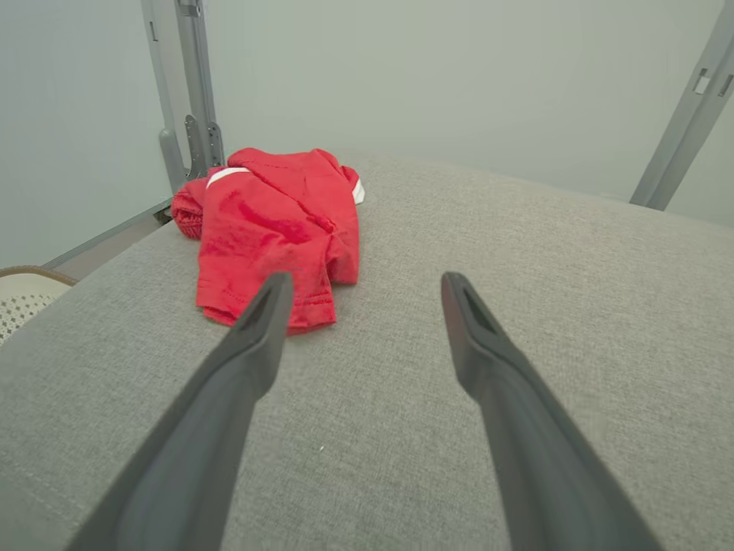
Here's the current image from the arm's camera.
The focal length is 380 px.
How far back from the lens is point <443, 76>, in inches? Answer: 27.8 inches
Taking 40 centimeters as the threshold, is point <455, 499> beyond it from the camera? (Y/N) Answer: N
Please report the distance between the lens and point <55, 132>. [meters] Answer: 0.601 meters
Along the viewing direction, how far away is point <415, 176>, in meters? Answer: 0.439 meters
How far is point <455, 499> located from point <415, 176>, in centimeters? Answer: 34.4 centimeters
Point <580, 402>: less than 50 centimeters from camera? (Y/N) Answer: Y
